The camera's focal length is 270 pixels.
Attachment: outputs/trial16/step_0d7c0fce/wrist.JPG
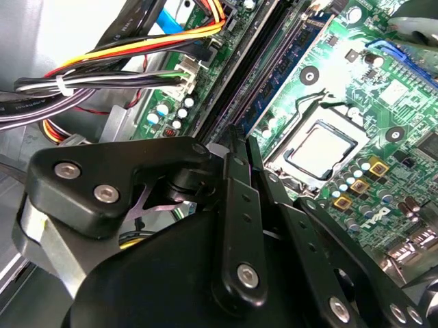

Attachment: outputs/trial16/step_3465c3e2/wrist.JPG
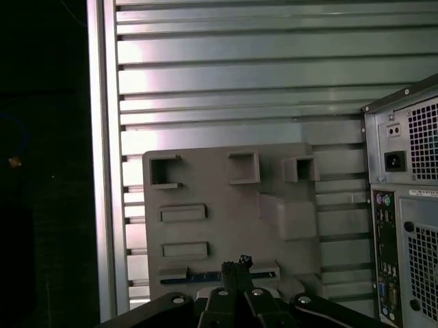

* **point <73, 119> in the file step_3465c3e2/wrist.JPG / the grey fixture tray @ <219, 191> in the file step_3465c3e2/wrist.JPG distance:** 102.7 centimeters
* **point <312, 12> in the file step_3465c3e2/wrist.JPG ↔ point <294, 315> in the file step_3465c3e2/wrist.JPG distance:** 38.0 centimeters
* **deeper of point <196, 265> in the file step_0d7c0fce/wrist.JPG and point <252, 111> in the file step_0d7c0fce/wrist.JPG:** Point <252, 111> in the file step_0d7c0fce/wrist.JPG
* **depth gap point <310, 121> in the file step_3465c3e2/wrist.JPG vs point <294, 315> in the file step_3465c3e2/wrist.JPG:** 24.8 centimeters
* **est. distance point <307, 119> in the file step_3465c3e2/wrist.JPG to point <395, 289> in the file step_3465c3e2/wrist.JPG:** 22.6 centimeters
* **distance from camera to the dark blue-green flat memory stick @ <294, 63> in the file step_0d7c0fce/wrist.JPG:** 16.2 centimeters
